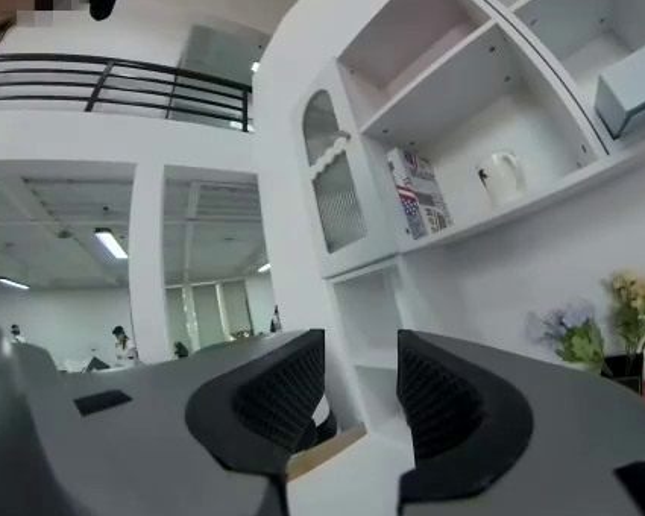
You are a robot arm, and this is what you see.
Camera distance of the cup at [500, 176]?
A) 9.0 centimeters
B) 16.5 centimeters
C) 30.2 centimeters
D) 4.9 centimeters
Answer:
C
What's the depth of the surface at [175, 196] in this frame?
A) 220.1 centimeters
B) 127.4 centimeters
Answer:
A
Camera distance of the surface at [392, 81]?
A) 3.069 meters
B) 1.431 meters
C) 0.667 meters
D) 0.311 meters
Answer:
C
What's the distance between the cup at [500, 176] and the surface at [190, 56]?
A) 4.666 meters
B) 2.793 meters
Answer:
A
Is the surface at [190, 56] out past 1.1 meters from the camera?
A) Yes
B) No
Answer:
A
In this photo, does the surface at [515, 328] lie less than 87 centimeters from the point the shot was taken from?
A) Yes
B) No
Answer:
A
